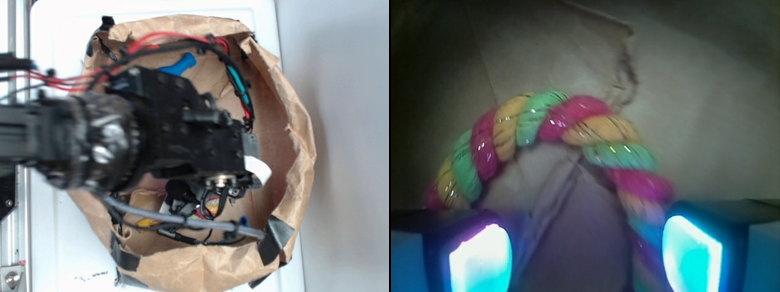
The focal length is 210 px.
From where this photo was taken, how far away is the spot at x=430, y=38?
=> Around 8.2 centimeters
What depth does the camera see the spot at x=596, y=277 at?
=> Around 7.9 centimeters
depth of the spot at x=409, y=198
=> Around 7.6 centimeters
